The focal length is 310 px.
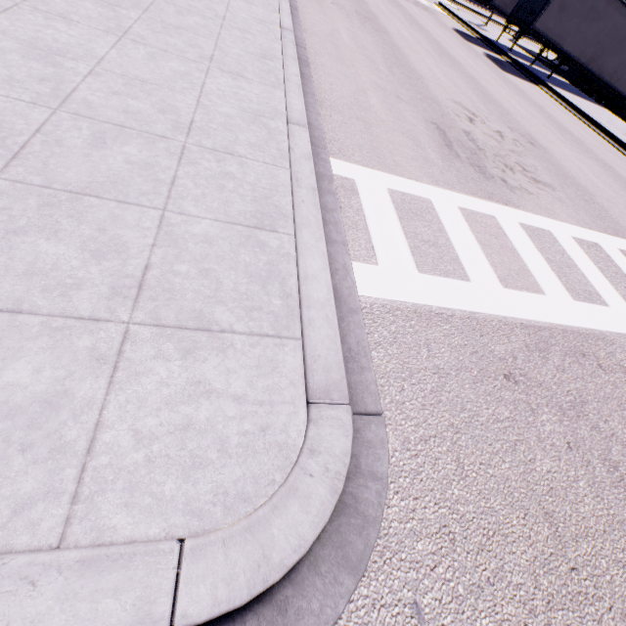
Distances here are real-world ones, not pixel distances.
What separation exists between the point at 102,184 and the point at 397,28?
17.7 m

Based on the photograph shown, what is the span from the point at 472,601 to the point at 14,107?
5.69 m

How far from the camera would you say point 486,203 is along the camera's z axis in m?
5.94

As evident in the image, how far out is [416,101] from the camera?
8.51 meters

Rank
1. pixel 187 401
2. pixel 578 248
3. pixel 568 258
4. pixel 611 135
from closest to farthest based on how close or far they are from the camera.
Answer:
1. pixel 187 401
2. pixel 568 258
3. pixel 578 248
4. pixel 611 135

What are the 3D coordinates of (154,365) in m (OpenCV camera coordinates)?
(-1.04, 0.34, 2.05)

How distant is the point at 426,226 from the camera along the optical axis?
4750 mm

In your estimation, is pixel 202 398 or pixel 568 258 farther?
pixel 568 258

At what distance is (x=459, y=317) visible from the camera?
3732 millimetres

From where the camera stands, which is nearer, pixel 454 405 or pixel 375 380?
pixel 375 380

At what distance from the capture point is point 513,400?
127 inches

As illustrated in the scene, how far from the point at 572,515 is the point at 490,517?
870 mm

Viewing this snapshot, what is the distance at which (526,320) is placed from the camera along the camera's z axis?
412 cm

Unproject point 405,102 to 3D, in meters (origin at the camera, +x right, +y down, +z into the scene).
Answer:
(2.41, -5.49, 8.15)

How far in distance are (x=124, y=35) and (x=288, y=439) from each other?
20.7 ft

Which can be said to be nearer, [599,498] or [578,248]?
[599,498]

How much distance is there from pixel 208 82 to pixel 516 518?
6401mm

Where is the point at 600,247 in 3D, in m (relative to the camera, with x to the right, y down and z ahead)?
(5.89, -1.34, 6.43)

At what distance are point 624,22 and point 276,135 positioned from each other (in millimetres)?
26009

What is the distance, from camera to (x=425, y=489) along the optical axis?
241 cm

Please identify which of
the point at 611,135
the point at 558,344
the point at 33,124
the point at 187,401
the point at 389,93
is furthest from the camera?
the point at 611,135

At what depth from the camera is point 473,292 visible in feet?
13.5

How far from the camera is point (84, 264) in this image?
2.32 meters
